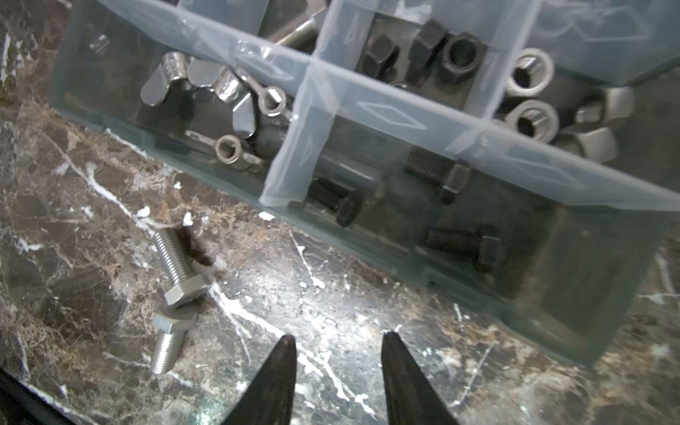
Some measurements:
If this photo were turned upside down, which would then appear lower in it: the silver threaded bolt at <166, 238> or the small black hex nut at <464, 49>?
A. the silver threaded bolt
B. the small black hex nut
B
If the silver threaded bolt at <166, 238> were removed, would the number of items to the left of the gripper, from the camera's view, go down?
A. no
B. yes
B
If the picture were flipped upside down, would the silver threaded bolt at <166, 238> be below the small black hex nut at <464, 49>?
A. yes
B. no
B
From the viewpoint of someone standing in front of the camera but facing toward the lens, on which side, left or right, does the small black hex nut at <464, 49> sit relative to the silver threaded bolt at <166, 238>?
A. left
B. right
A
